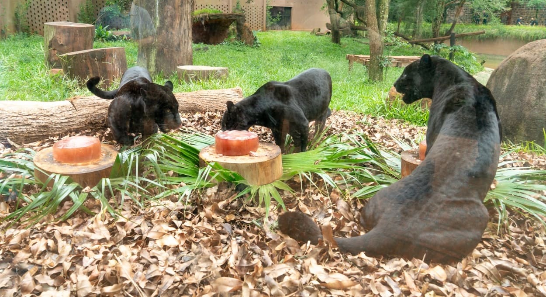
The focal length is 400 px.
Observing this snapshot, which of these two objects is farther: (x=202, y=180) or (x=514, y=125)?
(x=514, y=125)

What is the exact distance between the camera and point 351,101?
17.6ft

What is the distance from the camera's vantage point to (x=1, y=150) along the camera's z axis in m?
3.84

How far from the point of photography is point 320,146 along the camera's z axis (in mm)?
3838

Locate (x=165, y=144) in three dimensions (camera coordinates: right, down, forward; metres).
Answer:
(-0.97, -0.04, 3.64)

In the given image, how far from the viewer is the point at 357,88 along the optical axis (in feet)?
16.7

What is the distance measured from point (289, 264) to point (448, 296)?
859 mm

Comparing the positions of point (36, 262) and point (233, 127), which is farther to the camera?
point (233, 127)

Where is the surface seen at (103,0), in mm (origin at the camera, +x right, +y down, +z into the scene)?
(-1702, -1483, 4043)

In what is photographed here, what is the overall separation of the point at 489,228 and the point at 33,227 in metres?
3.03

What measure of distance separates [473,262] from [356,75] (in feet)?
8.71

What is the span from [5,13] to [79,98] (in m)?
1.21

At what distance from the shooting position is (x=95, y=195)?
302 centimetres

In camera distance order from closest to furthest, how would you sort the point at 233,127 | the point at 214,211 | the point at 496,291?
the point at 496,291 → the point at 214,211 → the point at 233,127

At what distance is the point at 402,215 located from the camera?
240 cm

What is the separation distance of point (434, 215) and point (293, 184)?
132 cm

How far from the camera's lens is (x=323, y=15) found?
3836 mm

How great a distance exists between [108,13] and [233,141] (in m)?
2.11

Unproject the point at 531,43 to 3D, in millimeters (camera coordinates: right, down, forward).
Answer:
(2358, -955, 3680)

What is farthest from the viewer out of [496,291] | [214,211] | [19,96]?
[19,96]

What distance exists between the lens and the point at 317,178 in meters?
3.45

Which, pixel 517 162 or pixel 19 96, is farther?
pixel 19 96

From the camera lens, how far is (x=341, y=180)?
3.35m
